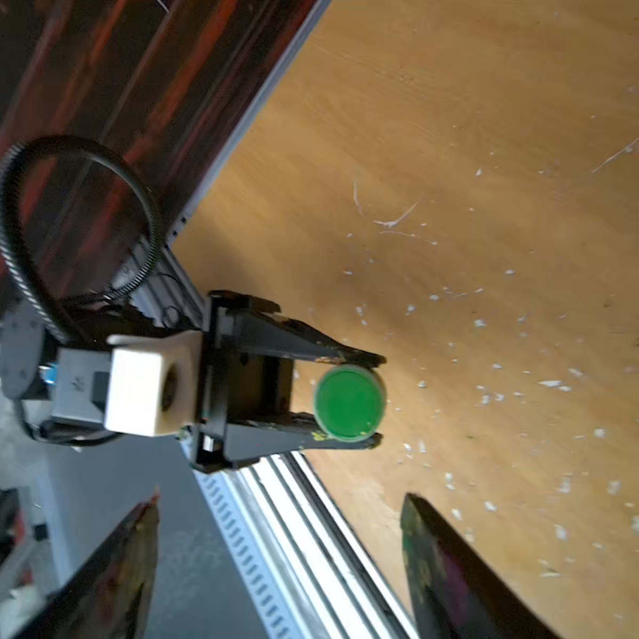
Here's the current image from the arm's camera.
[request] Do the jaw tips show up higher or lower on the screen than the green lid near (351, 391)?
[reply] Lower.
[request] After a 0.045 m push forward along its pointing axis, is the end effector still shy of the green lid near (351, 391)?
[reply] Yes.
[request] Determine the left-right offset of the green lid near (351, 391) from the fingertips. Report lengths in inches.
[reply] 1.4 in to the right.
